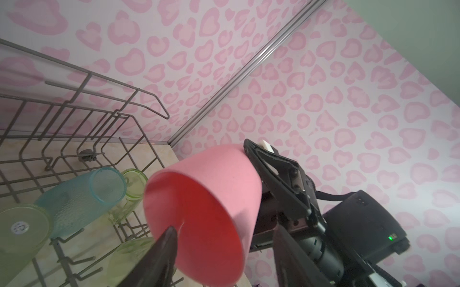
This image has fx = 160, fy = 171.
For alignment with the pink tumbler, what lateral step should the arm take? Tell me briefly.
Something like 0.01 meters left.

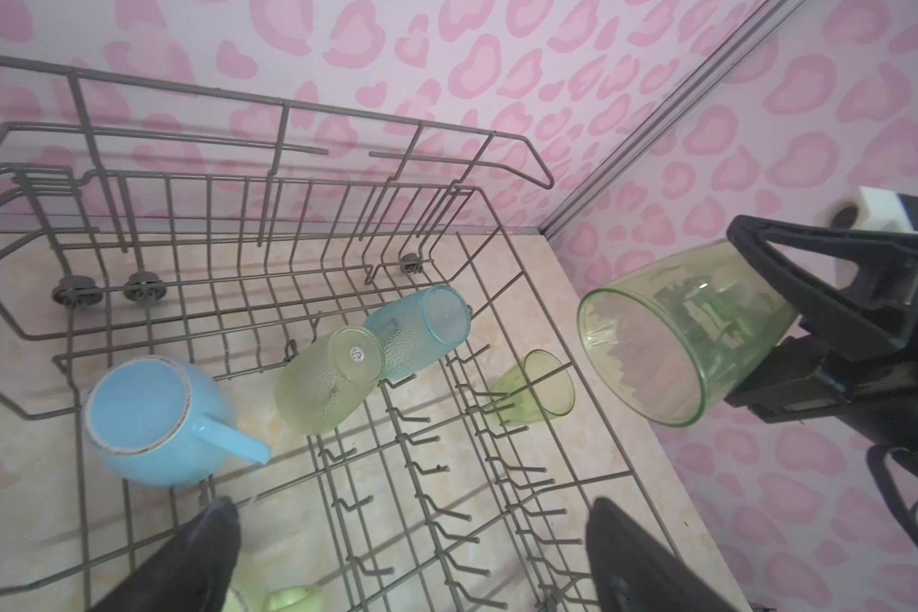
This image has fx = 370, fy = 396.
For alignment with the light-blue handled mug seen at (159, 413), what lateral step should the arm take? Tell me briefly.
Something like 0.15 meters left.

